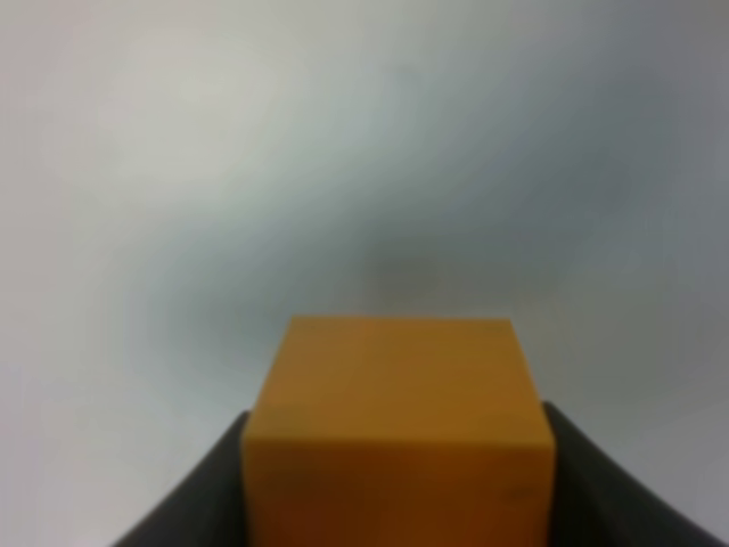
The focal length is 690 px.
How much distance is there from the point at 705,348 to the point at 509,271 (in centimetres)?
4.8

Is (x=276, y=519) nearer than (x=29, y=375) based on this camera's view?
Yes

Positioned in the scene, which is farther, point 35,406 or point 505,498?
point 35,406

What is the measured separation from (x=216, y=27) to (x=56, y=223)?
52mm

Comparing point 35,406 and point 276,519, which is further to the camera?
point 35,406

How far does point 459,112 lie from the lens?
0.456 ft

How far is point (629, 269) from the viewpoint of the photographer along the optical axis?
5.91 inches

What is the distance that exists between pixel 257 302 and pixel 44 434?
0.190 feet

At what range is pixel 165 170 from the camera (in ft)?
0.463

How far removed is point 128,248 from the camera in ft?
0.478

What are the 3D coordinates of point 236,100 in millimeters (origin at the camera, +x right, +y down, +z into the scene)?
(-26, -34, 137)

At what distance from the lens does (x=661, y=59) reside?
5.40 inches

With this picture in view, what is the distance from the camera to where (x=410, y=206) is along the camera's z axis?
14.5 centimetres

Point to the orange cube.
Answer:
[399,427]

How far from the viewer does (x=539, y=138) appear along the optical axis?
0.462ft

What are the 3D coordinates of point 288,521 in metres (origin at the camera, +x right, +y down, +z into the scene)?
(-0.012, 0.037, 0.105)

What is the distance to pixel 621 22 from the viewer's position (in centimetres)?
13.5

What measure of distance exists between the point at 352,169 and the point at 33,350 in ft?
0.260
